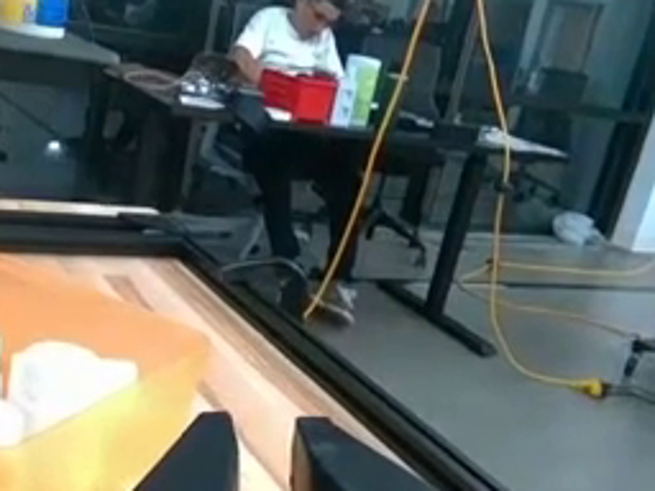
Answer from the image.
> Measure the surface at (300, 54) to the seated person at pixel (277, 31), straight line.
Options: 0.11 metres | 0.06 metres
0.11 metres
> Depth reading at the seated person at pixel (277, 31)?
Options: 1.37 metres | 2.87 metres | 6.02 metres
2.87 metres
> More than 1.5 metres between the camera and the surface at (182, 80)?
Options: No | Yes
Yes
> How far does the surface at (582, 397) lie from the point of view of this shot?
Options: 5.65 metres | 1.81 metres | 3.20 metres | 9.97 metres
3.20 metres
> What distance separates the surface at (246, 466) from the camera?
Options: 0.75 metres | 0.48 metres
0.48 metres
